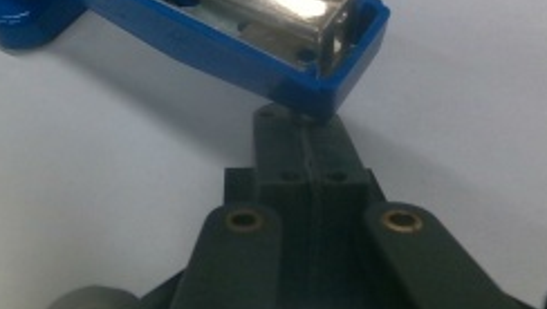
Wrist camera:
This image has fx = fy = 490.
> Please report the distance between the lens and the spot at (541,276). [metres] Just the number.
0.106
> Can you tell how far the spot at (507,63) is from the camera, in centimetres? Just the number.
13.1
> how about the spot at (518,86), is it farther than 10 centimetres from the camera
yes
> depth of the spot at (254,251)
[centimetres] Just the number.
6.5
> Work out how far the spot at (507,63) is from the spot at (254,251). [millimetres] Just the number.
99
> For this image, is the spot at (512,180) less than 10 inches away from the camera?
yes
